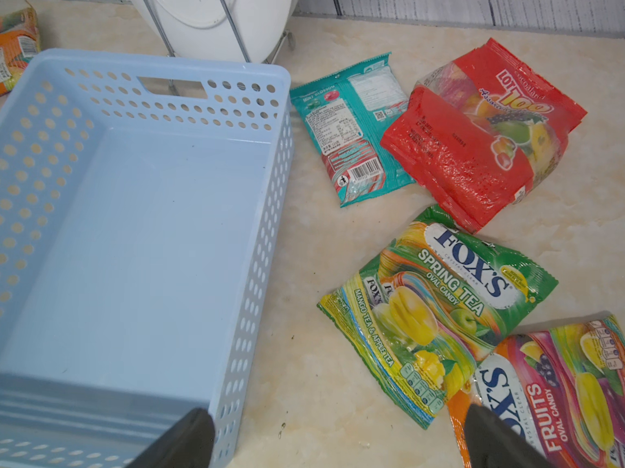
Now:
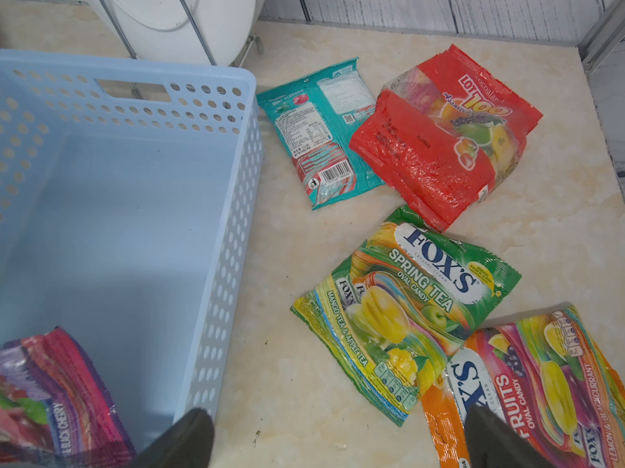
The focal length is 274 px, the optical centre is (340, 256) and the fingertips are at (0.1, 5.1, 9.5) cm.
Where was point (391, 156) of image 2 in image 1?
[424, 155]
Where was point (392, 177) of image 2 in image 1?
[424, 176]
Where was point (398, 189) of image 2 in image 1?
[429, 188]
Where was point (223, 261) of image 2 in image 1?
[256, 256]
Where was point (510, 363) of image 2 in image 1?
[542, 372]
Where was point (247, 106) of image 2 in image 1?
[280, 103]
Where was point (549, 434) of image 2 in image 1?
[583, 448]
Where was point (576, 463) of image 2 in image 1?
out of view
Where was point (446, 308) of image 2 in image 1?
[476, 311]
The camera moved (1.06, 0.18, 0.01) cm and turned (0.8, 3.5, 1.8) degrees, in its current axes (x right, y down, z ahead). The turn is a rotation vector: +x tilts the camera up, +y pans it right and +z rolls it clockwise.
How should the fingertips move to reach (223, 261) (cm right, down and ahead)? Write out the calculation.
Same point in image 1: (256, 256)
Lens distortion: small
Without the rotation = (256, 256) rotated by (-0.8, -3.5, -1.8) degrees = (237, 263)
Parallax in x = 237 − 223 = 14 px
Pixels from centre = 237 − 340 = -103 px
Depth = (focal length × move right − pixels from centre × move ahead) ÷ parallax = (274 × 1.06 − (-103) × 0.01) ÷ 14 = (290.44 − (-1.03)) ÷ 14 = 291.47 ÷ 14 = 20.8 cm
Right of the camera = (x − centre x) × depth ÷ focal length = (223 − 340) × 20.8 ÷ 274 = -8.9 cm
Down from the camera = (y − centre y) × depth ÷ focal length = (261 − 256) × 20.8 ÷ 274 = 0.4 cm
Offset = (right, down, depth) − fingertips = (-8.9, 0.4, 20.8) − (0.1, 5.1, 9.5) = (-9.0, -4.7, 11.3) cm
Between the fingers? no
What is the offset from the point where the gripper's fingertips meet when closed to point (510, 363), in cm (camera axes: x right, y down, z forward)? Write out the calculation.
Same point in image 1: (542, 372)
Lens distortion: small
Without the rotation = (542, 372) rotated by (-0.8, -3.5, -1.8) degrees = (522, 366)
Parallax in x = 522 − 510 = 12 px
Pixels from centre = 522 − 340 = 182 px
Depth = (focal length × move right − pixels from centre × move ahead) ÷ parallax = (274 × 1.06 − 182 × 0.01) ÷ 12 = (290.44 − 1.82) ÷ 12 = 288.62 ÷ 12 = 24.1 cm
Right of the camera ≈ 15.0 cm
Down from the camera ≈ 8.7 cm
Offset = (right, down, depth) − fingertips = (15.0, 8.7, 24.1) − (0.1, 5.1, 9.5) = (14.9, 3.6, 14.6) cm
Between the fingers? no
